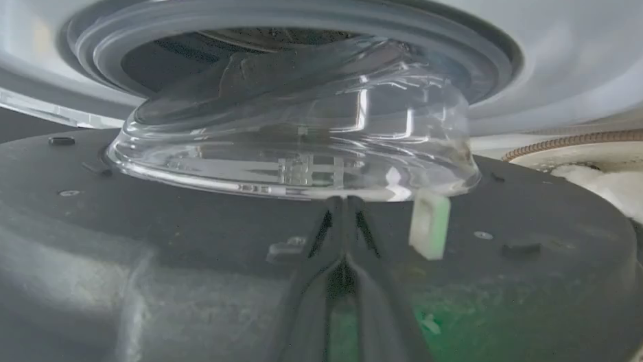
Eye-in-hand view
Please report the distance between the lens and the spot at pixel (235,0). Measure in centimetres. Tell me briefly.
The spot at pixel (235,0) sits about 13 centimeters away.

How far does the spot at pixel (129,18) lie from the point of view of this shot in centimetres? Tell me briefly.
Around 15 centimeters.

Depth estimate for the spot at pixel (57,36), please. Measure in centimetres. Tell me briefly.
17 centimeters from the camera.

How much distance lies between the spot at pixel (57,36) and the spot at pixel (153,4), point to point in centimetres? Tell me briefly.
Around 8 centimeters, point to point.

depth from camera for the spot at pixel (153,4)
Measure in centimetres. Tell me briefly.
Estimated at 14 centimeters.

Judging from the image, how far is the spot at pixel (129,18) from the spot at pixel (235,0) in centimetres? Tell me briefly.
Looks like 5 centimeters.

